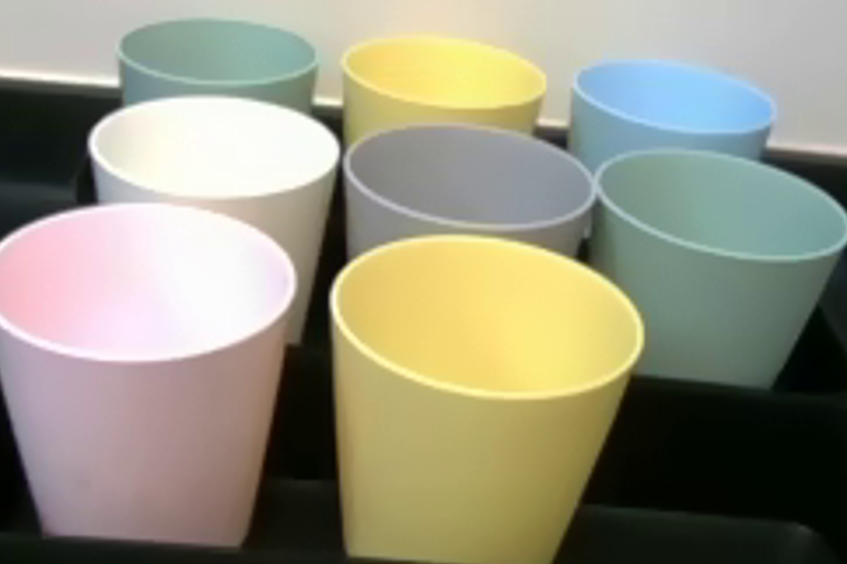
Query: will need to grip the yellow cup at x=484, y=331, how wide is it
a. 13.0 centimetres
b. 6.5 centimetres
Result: b
